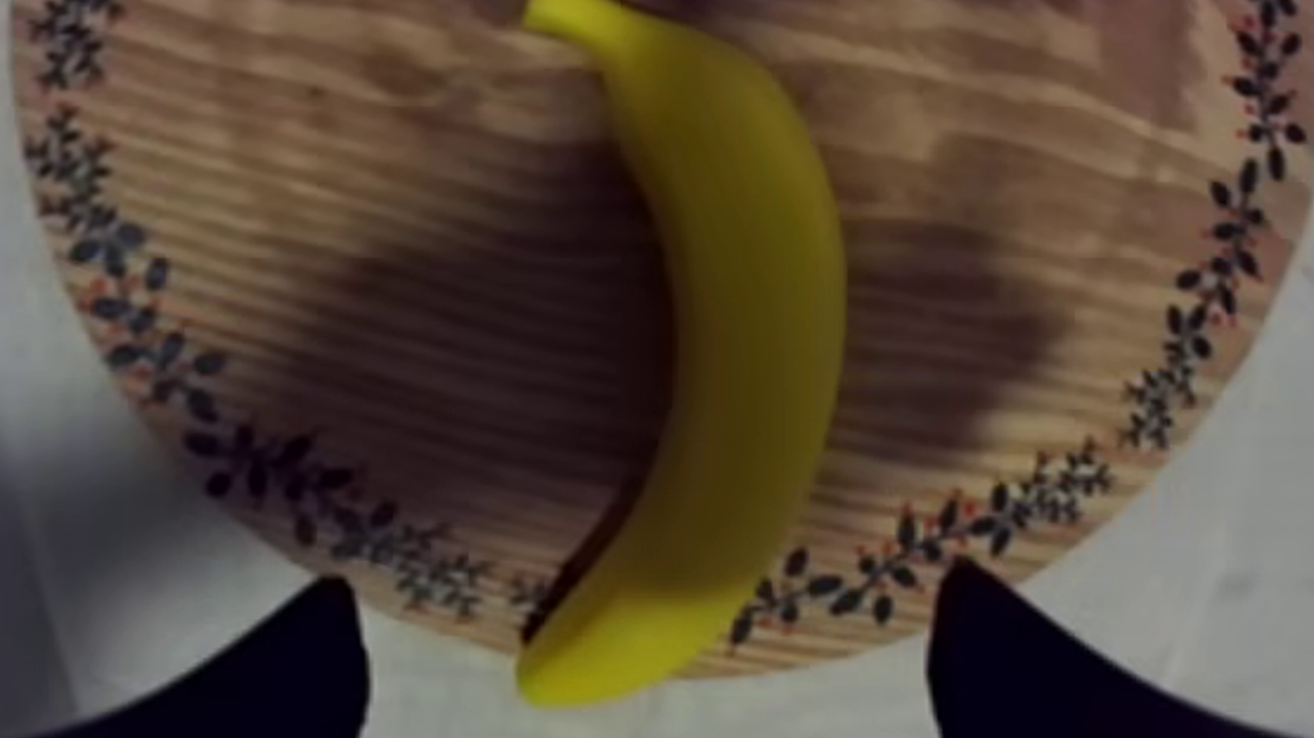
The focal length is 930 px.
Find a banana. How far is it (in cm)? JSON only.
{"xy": [728, 334], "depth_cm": 15.8}
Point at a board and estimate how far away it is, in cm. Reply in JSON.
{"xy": [337, 263], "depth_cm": 17.7}
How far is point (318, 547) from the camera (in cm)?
19.1
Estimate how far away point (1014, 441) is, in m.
0.204
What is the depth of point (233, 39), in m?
0.157
